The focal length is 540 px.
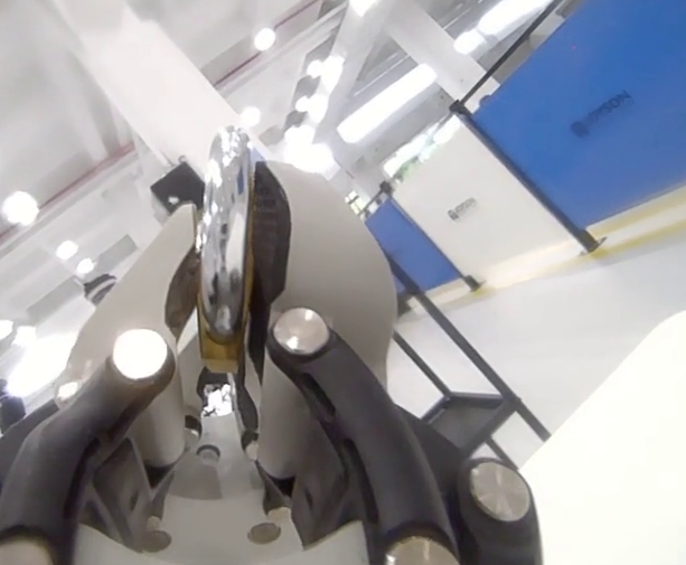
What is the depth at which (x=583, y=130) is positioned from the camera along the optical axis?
2.902 metres

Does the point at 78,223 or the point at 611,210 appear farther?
the point at 78,223

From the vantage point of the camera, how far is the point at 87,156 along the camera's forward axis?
5.623 meters

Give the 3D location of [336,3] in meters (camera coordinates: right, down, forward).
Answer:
(-0.043, -3.391, 6.352)

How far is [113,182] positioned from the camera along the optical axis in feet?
19.892

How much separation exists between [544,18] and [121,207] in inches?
216.19

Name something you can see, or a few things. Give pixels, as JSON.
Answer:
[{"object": "padlock", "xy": [224, 248]}]

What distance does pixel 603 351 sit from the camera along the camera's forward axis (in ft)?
7.747

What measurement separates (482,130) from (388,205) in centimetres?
116.8

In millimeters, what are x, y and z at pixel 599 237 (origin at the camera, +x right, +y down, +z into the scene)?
(1437, -259, 3314)

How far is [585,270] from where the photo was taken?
323.5 centimetres

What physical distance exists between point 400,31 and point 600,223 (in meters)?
4.522

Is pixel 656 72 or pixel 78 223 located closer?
pixel 656 72

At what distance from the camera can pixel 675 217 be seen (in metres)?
2.893

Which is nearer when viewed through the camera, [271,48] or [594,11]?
[594,11]

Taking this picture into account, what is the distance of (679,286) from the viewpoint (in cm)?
233.3

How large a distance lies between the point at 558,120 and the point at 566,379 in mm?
1368

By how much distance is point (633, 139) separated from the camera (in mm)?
2756
